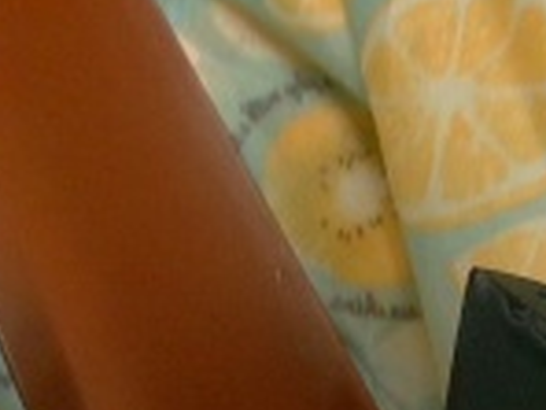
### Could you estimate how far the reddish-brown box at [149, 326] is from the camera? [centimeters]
About 12.0 centimeters

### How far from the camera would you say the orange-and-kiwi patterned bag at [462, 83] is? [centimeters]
About 15.2 centimeters

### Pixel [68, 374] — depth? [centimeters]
About 10.6 centimeters

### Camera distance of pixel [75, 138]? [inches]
About 5.1 inches

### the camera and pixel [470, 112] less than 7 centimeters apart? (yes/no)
No

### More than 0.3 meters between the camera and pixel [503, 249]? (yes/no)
No

